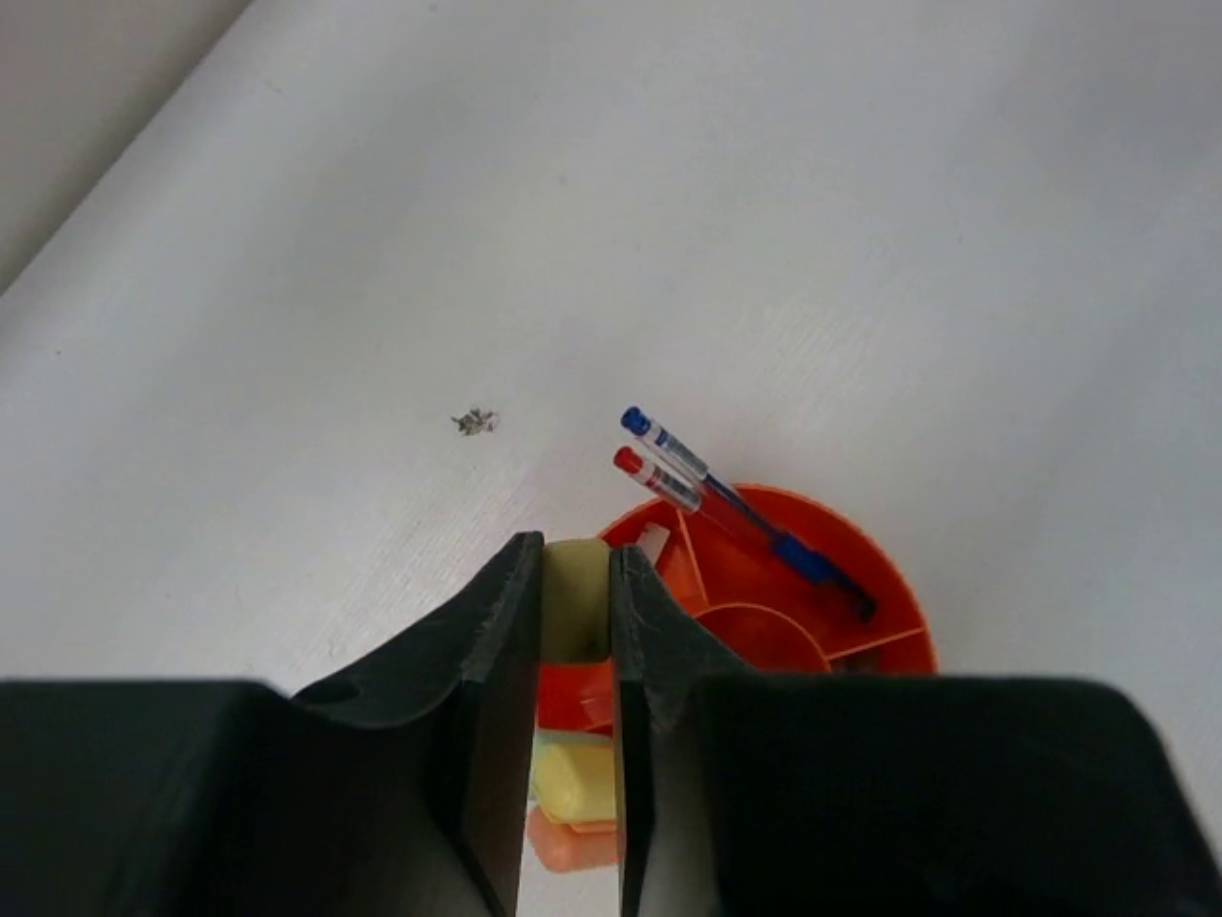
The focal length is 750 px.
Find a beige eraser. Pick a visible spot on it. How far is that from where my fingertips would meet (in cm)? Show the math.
Where the fingertips would meet: pixel (576, 555), depth ≈ 14.9 cm
Beige eraser: pixel (575, 564), depth ≈ 13.3 cm
Ahead = object depth - fingertip depth = 13.3 - 14.9 = -1.6 cm
Right of the fingertips ≈ 0.1 cm
Down from the fingertips ≈ 0.0 cm
Total distance = √(ahead² + right² + down²) = √((-1.6)² + 0.1² + 0.0²) = 1.6 cm
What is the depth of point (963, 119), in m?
0.395
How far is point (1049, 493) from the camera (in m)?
0.366
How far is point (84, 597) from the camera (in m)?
0.380
